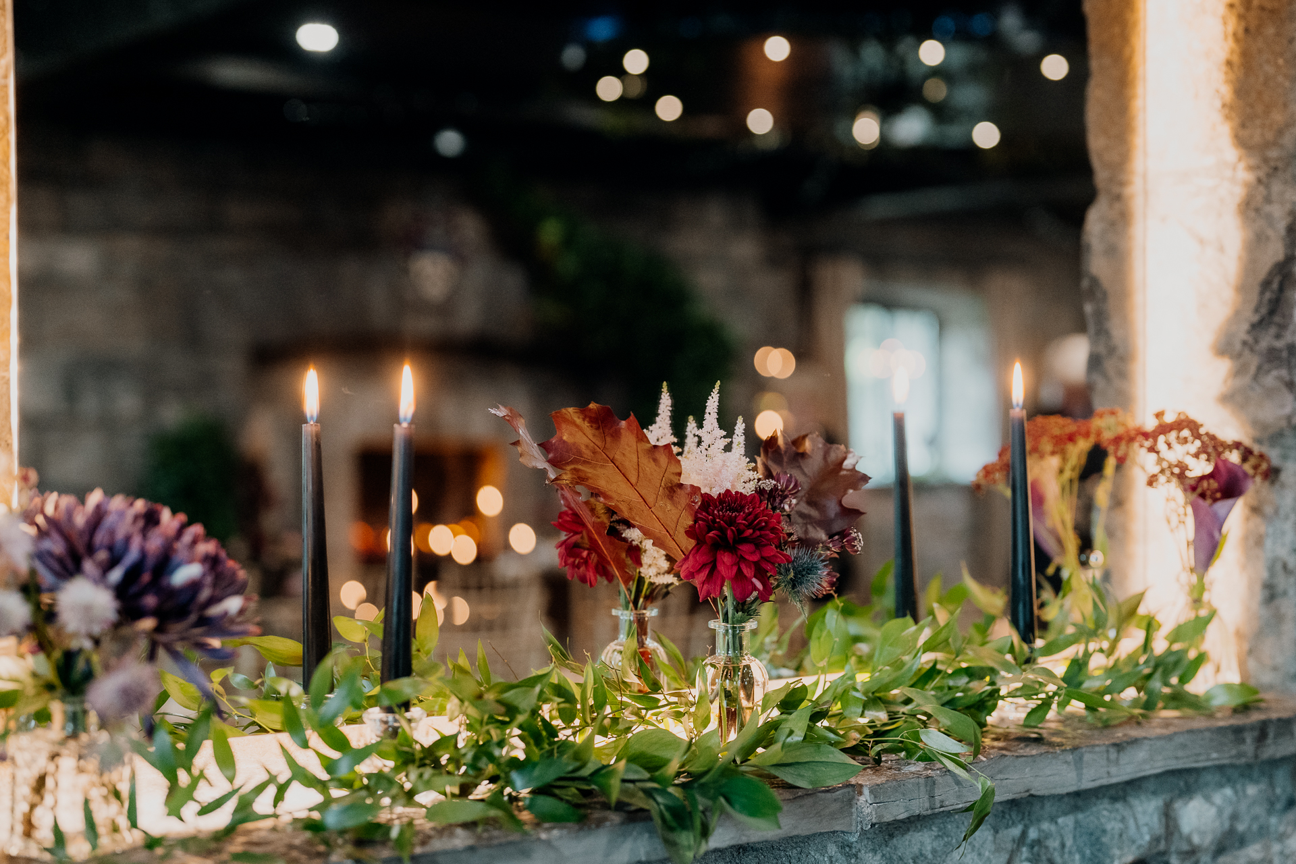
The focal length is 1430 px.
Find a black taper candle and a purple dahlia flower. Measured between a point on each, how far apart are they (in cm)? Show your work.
Black taper candle: at (401, 547), depth ~ 97.8 cm
Purple dahlia flower: at (146, 570), depth ~ 89.0 cm
Gap across the image ~ 14.4 cm
Depth gap = 97.8 - 89.0 = 8.8 cm
Straight-line distance = sqrt(gap across the image**2 + depth gap**2) = sqrt(14.4**2 + 8.8**2) = 16.9 cm
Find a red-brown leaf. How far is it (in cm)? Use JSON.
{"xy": [625, 473], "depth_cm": 106.2}
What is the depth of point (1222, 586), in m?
1.399
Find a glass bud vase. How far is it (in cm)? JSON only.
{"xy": [734, 678], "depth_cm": 110.1}
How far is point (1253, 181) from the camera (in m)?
1.370
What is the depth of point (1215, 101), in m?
1.388
